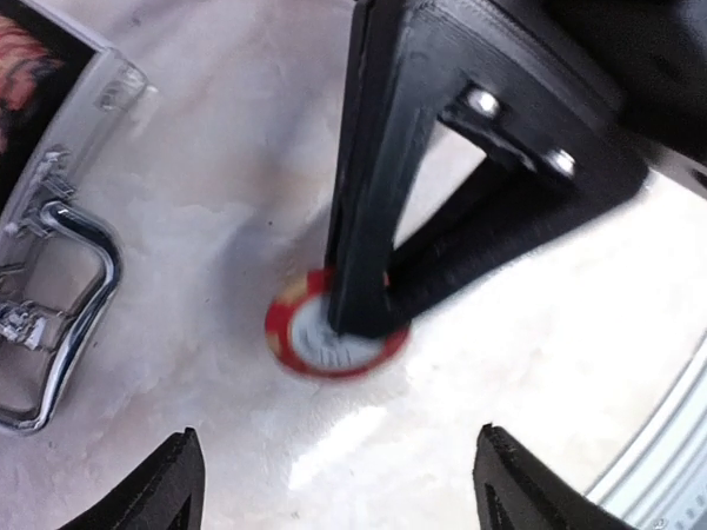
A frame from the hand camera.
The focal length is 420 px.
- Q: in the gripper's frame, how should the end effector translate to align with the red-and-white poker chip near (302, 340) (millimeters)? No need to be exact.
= 8 to the left; 21 up
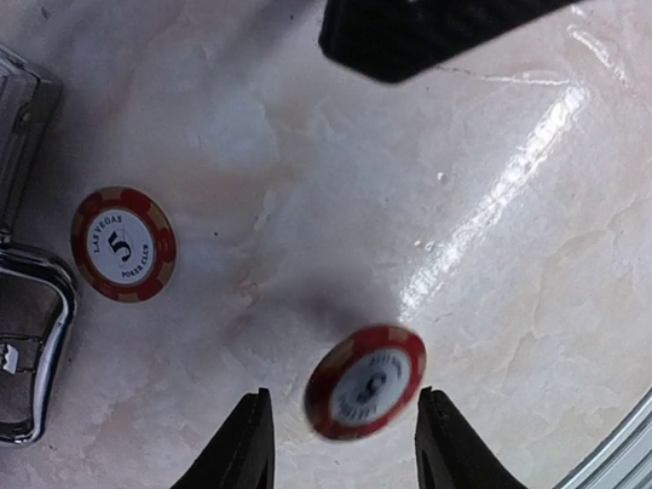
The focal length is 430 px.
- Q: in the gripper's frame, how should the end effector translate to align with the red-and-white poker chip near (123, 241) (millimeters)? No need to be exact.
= 72 to the left; 18 up
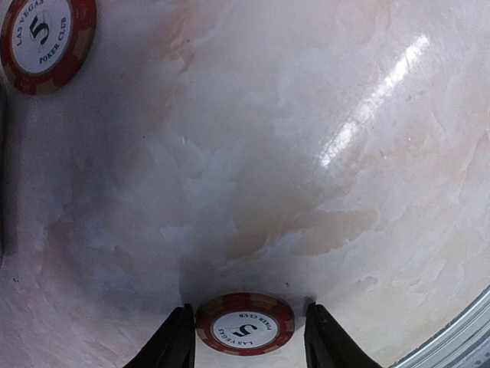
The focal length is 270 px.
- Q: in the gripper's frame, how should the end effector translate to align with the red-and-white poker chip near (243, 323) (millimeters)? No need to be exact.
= 2 to the left; 2 down
